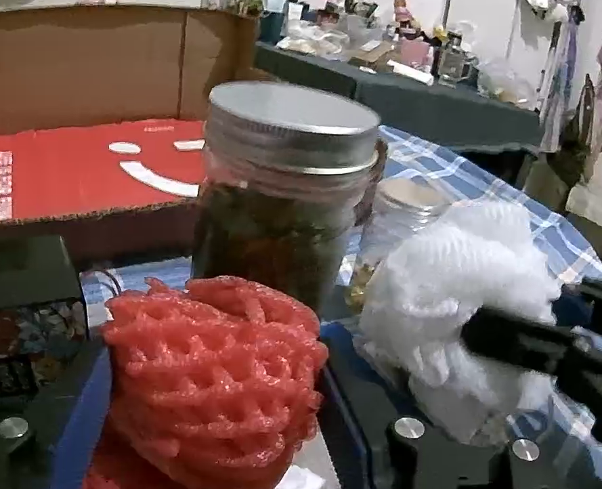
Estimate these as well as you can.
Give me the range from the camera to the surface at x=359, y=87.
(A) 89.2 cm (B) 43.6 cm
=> (A)
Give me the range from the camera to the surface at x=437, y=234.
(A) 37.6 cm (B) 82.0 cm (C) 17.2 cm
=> (C)
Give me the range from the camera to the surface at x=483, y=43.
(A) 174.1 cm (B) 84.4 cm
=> (A)
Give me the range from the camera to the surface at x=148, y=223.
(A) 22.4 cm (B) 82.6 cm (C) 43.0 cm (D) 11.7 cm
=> (A)
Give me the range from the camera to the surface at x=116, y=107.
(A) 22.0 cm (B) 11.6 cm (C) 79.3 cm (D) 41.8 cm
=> (D)
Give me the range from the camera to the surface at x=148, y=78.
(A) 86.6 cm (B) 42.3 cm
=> (B)
